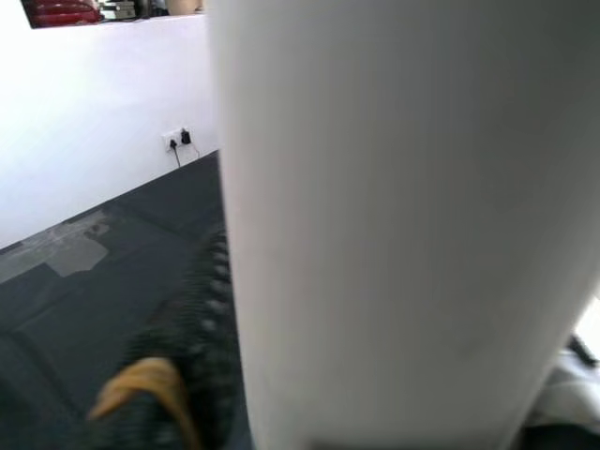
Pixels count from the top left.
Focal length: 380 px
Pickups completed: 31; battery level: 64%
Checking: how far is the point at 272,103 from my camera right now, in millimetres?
46
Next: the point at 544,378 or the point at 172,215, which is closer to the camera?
point at 544,378
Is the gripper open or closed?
It can't be told from this photo, because no gripper fingers are clearly visible.
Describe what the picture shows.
A large, blurry white cylinder fills much of the view, with a dark floor, a white wall with a plugged-in socket, and a blurry orange-yellow band at the lower left.
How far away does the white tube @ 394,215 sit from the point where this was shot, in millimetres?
43
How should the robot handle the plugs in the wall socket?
Leave them alone.
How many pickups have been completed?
31 pickups have been completed.
